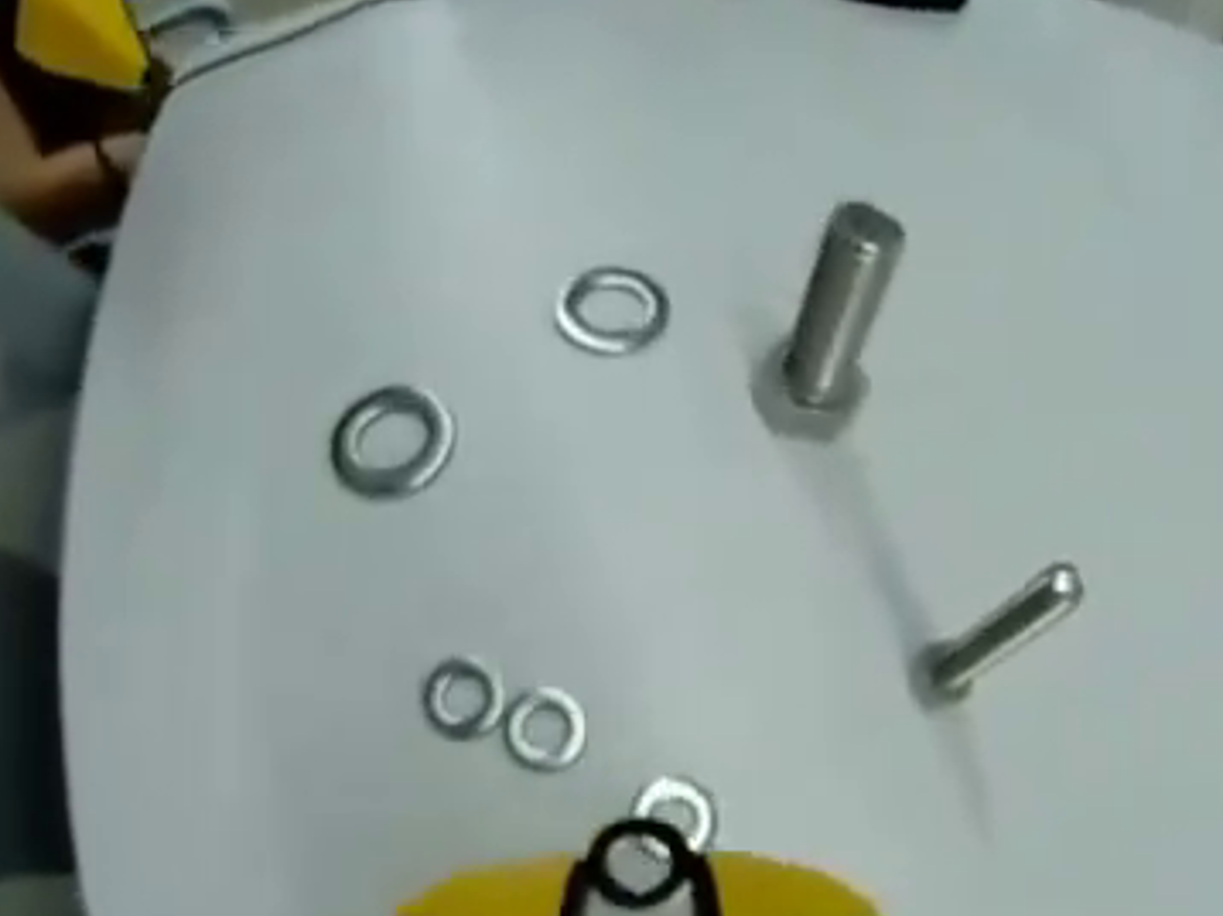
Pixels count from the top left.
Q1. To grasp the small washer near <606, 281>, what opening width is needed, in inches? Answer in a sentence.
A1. Edge to edge, the small washer near <606, 281> spans 1.3 inches.

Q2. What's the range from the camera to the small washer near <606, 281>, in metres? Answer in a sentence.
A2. The small washer near <606, 281> lies at roughly 0.226 metres from the camera.

